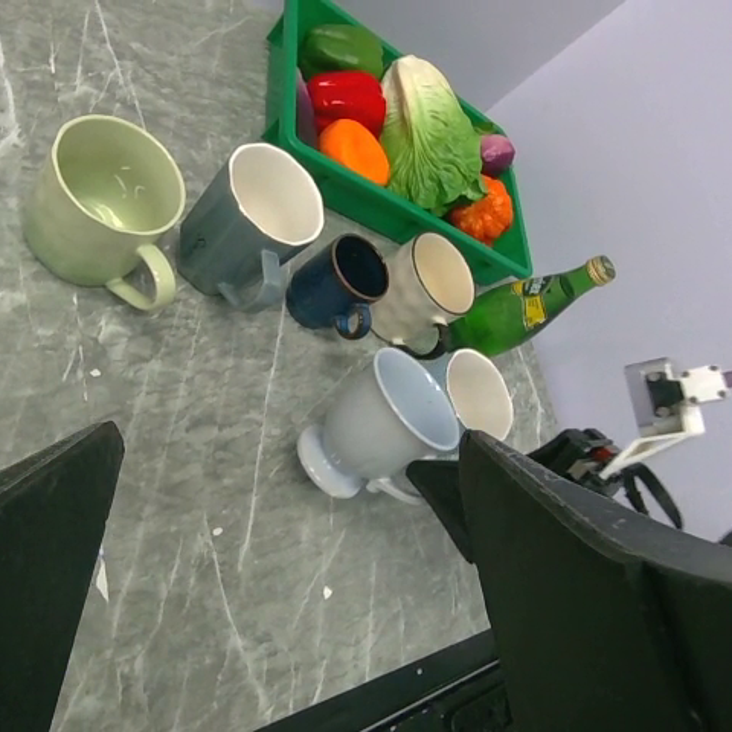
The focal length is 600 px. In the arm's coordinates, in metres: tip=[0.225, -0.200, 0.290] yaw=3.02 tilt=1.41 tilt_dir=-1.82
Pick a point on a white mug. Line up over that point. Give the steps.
White mug: at (391, 418)
Going straight down, the gripper lands at: (5, 572)
Gap right in the picture ≈ 0.178 m
Gap up in the picture ≈ 0.099 m
Picture right, in the arm's axes = (cos(yaw), sin(yaw)) = (cos(3.02), sin(3.02)) = (-0.993, 0.121)
Picture up, in the arm's axes = (-sin(yaw), cos(yaw)) = (-0.121, -0.993)
Move = gap right · picture right + gap up · picture up = 0.178 · (-0.993, 0.121) + 0.099 · (-0.121, -0.993) = (-0.189, -0.077) m
New position = tip + move = (0.225, -0.200) + (-0.189, -0.077) = (0.036, -0.277) m
Distance to move = √((-0.189)² + (-0.077)²) = 0.204 m
Already lined up (within 0.02 m)? 0.204 ≥ 0.02, so no
